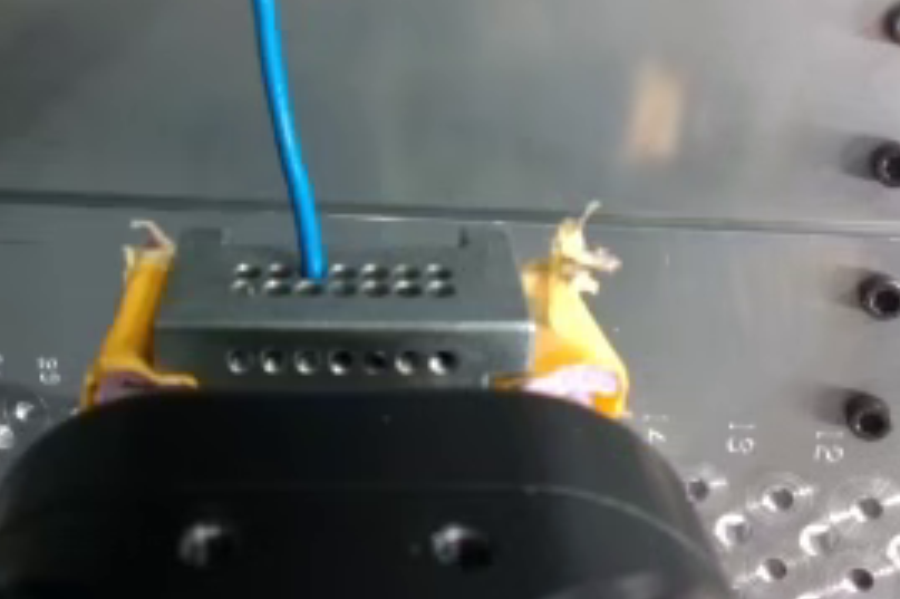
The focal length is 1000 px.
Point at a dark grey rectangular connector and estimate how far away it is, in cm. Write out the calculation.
Pixel: (413, 319)
Edges: (162, 307), (523, 307)
Apparent size = 523 - 162 = 361 px
Actual size: about 4.1 cm
Depth = focal length * actual size / apparent size = 1000 * 4.1 / 361 = 11.4 cm
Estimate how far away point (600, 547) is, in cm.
7.2
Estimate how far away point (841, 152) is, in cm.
22.5
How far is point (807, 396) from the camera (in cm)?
24.2
